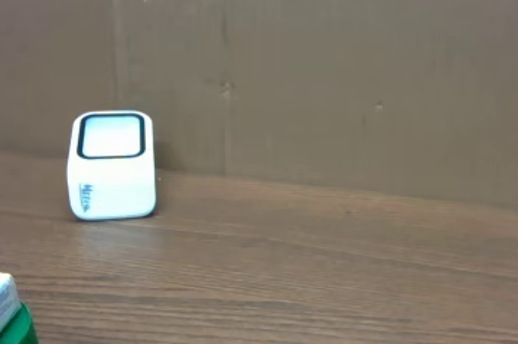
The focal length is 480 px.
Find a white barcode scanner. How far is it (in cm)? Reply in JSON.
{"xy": [109, 163], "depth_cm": 50.8}
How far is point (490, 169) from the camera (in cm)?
58.6
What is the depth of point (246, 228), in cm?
52.3
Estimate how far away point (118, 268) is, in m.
0.440
